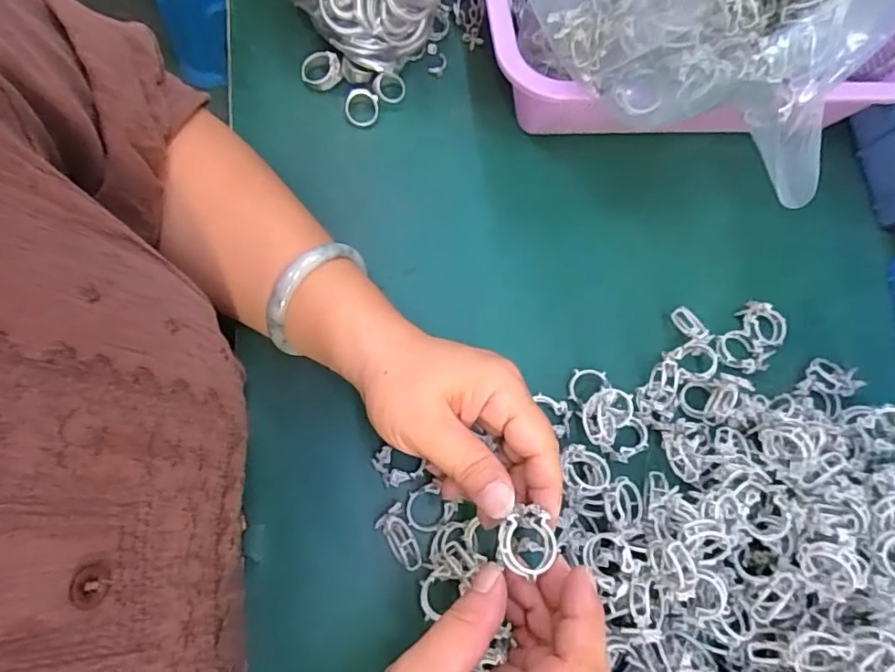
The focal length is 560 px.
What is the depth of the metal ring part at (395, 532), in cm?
30.9
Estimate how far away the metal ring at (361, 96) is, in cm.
39.8
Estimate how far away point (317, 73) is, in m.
0.391
